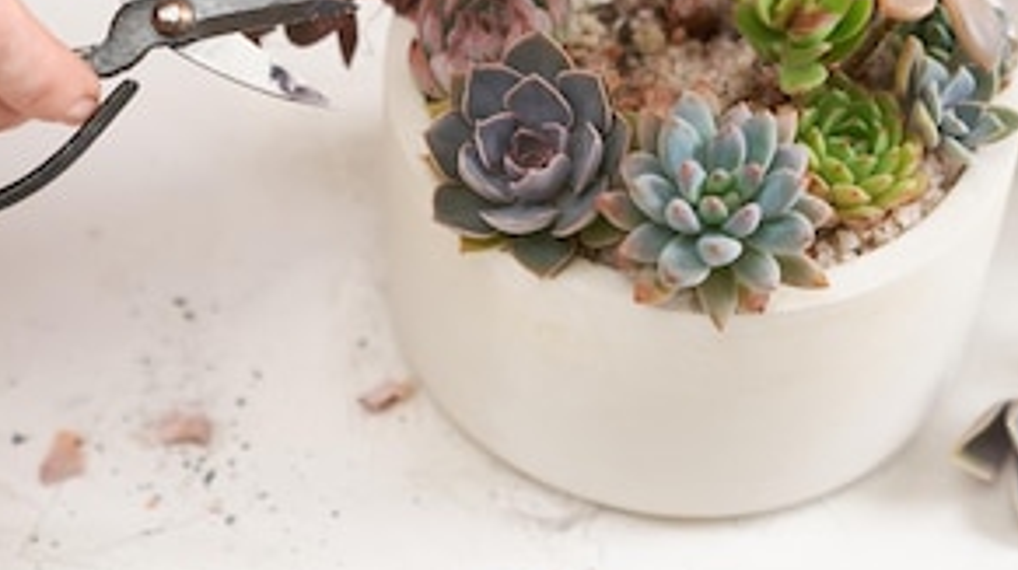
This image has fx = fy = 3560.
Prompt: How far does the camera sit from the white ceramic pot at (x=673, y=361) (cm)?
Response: 84.2

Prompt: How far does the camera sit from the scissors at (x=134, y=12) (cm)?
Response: 83.4

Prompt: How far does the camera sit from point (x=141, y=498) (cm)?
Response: 89.3

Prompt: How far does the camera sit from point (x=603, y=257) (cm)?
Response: 84.0

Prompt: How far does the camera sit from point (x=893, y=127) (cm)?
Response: 85.5

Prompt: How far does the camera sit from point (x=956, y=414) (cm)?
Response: 91.0

